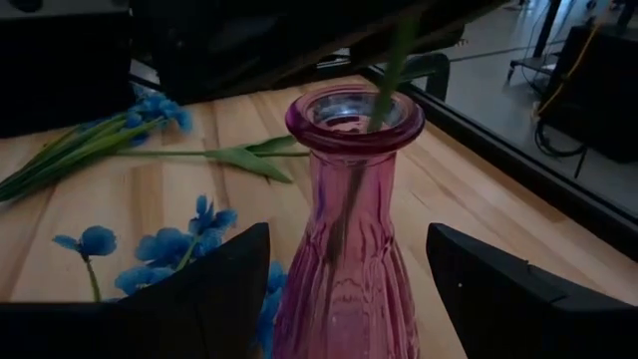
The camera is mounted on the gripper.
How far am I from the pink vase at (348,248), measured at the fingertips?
1.5 cm
